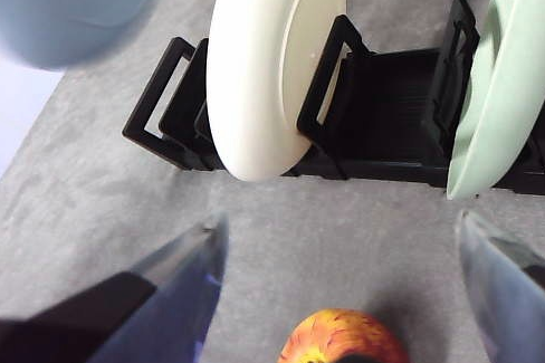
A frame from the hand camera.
How much more must the gripper move forward for its fingers to be level with the apple (inches)? Round it. -> Roughly 4 inches.
How much more must the gripper move forward for its fingers to be level with the plate at pixel (280, 0) (inches)? Round it. -> Roughly 8 inches.
Measure how far the apple sits above or below the gripper's centerline in the wrist view. Give it in inches. Round it. -> 5 inches down.
